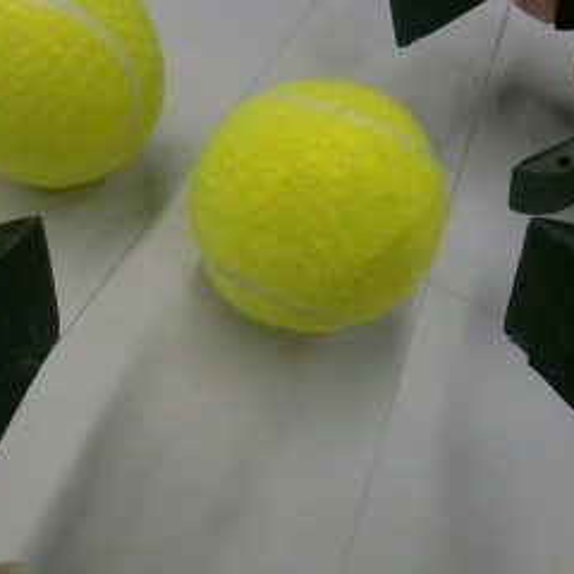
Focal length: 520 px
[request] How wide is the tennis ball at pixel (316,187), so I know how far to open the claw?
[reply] 59 millimeters
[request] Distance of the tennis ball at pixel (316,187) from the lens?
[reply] 110 millimeters
